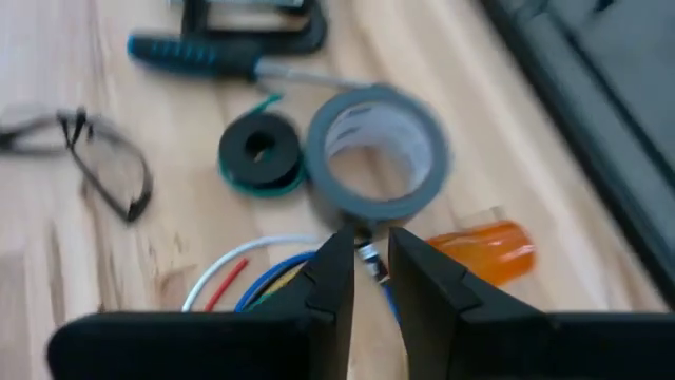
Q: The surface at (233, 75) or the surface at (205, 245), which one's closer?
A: It's the surface at (205, 245).
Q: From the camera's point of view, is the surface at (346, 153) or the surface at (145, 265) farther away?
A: The surface at (346, 153) sits farther back.
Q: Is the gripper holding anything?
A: It doesn't clearly hold anything; its fingers are apart, with a thin blue, black and silver item visible in the gap, and the blur hides any contact.
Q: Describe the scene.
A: A blurry view shows a light wooden surface scattered with items, including a pair of dark-framed glasses, a screwdriver, a roll of grey tape and a black spool with green edges. Several coloured wires and a see-through orange object lie near the black gripper fingers at the bottom. A dark grey object fills the top right corner.
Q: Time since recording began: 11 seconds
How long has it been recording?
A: It has been recording for 11 seconds.
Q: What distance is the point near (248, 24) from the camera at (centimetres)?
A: Around 35.6 centimeters.
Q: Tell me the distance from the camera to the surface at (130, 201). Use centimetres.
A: Approximately 29.0 centimeters.
